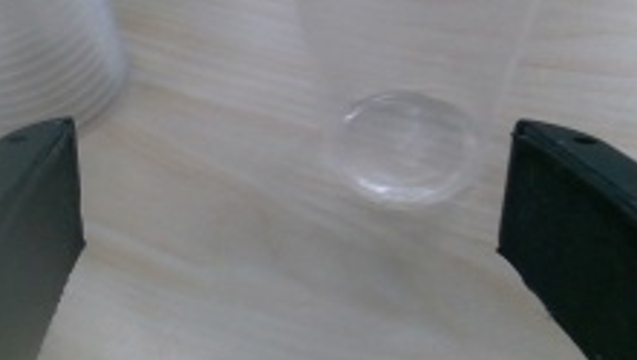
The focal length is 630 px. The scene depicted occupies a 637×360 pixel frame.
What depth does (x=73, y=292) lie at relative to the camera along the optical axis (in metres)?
0.176

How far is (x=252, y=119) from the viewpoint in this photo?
21.6cm

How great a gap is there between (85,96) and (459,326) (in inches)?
5.48

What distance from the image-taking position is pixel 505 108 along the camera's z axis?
214 millimetres

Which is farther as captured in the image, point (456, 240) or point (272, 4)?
point (272, 4)

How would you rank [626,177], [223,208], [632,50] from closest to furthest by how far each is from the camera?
1. [626,177]
2. [223,208]
3. [632,50]

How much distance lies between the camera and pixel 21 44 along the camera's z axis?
17.9 centimetres

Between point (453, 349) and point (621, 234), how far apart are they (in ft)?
0.296

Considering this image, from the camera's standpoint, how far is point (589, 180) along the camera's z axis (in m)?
0.085

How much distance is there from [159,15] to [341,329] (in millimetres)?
160

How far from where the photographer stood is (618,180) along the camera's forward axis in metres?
0.085

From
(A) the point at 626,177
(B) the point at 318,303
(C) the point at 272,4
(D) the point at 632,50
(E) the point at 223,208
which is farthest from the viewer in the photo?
(C) the point at 272,4

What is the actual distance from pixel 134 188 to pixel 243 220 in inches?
1.55

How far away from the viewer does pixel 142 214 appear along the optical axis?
0.633ft

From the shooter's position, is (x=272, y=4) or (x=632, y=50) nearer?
(x=632, y=50)

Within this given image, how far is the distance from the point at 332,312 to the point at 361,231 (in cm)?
2.7

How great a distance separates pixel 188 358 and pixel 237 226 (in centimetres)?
4.2

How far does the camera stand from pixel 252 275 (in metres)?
0.178

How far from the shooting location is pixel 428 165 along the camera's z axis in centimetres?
19.8

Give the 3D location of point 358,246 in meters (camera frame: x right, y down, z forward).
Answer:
(0.011, 0.018, 0.183)

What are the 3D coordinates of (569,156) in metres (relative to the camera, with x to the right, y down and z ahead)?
(0.034, -0.003, 0.091)

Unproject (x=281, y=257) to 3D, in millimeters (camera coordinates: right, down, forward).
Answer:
(-11, 22, 181)
